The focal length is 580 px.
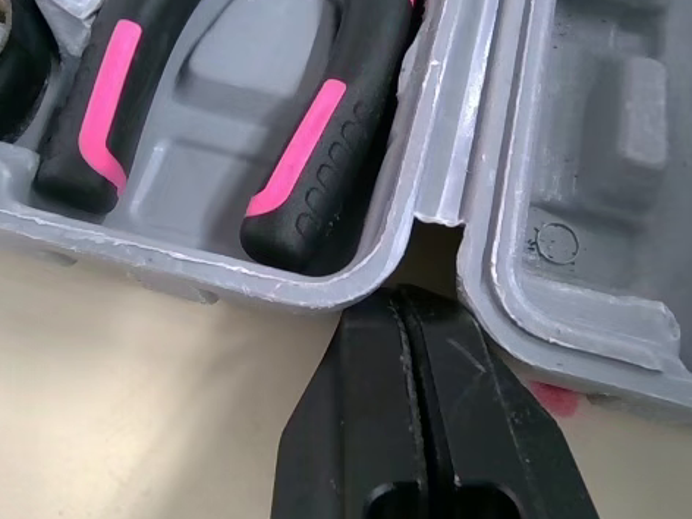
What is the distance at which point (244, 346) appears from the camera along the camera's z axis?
3.64 inches

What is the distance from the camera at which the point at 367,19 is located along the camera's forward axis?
0.10m

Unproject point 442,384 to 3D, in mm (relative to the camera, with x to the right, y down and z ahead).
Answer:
(11, 15, 69)

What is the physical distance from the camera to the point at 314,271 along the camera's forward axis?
8.8 cm

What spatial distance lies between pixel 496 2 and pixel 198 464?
3.47 inches

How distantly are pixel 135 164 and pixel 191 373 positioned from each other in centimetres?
3.6

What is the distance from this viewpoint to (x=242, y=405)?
90mm

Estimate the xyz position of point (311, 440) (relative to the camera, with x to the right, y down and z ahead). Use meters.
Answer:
(-0.004, 0.020, 0.063)

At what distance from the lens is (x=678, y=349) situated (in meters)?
0.08

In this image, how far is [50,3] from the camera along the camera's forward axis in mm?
97

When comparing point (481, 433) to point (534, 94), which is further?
point (534, 94)

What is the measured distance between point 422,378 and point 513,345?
0.01m

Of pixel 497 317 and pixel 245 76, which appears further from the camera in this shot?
pixel 245 76

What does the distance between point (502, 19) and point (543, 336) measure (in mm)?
53

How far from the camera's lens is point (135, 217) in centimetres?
9.4

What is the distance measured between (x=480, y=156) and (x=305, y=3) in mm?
48

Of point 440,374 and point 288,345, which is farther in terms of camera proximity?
point 288,345

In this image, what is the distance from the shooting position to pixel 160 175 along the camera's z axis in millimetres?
97

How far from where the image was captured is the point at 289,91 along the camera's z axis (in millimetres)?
101

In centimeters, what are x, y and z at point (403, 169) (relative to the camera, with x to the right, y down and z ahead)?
(0.8, -1.3, 8.3)

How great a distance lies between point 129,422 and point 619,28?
115mm
